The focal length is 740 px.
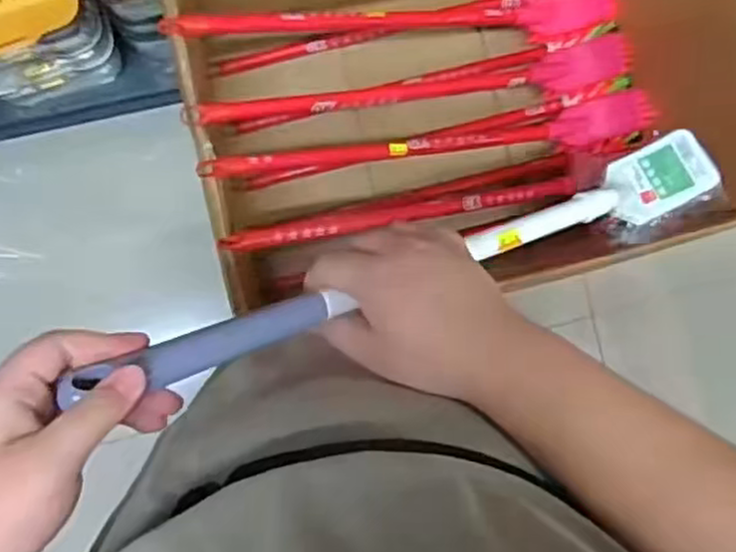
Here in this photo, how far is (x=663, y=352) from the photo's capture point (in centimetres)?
166.7

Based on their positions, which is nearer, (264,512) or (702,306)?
(264,512)

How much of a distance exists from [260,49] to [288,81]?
0.175ft

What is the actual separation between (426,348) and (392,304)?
0.03 metres

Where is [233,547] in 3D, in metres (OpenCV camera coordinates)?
(-0.053, 0.108, 0.295)

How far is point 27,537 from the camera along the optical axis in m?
0.32

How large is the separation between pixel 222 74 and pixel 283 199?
7.05 inches

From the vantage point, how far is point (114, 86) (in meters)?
1.31

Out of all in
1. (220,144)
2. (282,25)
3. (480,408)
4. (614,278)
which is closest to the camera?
(480,408)

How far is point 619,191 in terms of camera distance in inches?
23.73

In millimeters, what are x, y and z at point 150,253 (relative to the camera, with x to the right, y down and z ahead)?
(-574, -59, 1963)

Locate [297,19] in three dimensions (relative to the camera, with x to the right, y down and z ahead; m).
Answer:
(-0.072, -0.262, 0.760)

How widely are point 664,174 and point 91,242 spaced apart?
1.62 metres

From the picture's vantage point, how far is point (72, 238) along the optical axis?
190.1cm

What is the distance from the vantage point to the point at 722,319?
2.01 meters

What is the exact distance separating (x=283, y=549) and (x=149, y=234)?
1.76m

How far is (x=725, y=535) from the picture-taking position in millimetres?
348

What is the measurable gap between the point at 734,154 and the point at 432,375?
1.860 ft

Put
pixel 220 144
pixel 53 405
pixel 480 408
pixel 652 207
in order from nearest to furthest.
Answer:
pixel 53 405, pixel 480 408, pixel 652 207, pixel 220 144

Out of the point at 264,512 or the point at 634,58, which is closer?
the point at 264,512

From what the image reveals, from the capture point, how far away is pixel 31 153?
1797 millimetres

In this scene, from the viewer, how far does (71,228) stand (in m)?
1.89

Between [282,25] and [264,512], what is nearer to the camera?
[264,512]
